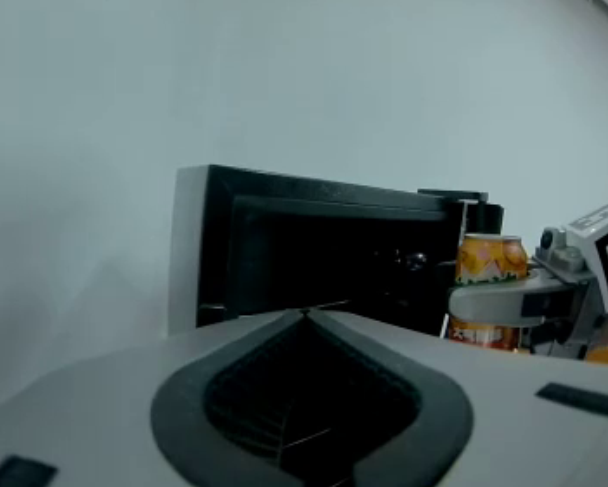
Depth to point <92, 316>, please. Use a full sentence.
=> Relative to the camera, point <92, 316> sits at a depth of 571 mm.
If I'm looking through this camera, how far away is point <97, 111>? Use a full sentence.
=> Seen from the camera, point <97, 111> lies at a depth of 439 mm.
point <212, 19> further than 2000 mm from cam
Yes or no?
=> no
